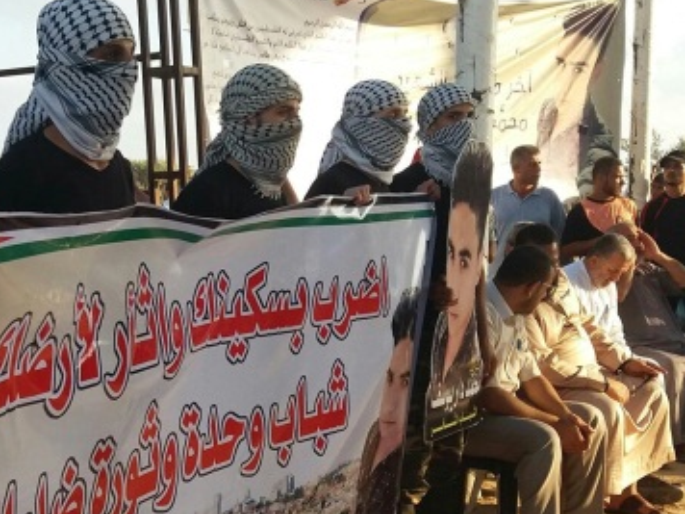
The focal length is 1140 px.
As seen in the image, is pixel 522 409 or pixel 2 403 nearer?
pixel 2 403

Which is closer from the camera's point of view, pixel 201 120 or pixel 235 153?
pixel 235 153

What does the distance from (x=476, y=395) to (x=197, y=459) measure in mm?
2001

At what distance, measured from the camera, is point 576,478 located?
5274 mm

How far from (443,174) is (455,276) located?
1.78ft

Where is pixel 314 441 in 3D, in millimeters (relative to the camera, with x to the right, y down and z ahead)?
(-82, 540, 3337)

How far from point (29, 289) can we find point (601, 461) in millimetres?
3733

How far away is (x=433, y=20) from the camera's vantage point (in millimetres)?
9924

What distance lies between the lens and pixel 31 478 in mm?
2097

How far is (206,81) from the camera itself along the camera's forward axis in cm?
752

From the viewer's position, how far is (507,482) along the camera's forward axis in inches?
195

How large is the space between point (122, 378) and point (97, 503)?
0.90 feet

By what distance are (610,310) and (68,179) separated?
14.5ft

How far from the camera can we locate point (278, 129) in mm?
3499

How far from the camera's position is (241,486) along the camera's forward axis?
2.96 meters

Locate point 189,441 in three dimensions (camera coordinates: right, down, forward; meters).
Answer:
(-0.37, 0.44, 2.71)

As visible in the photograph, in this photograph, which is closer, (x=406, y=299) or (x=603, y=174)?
(x=406, y=299)

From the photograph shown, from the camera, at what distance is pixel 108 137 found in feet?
9.32

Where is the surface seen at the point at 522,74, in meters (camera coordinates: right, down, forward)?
(1.74, -1.80, 11.79)

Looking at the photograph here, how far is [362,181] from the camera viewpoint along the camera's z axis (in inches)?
160

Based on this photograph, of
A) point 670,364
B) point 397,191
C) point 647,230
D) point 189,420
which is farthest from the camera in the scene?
point 647,230

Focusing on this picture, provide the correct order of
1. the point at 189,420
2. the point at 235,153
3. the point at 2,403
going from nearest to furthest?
1. the point at 2,403
2. the point at 189,420
3. the point at 235,153

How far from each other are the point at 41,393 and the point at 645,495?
15.9 feet
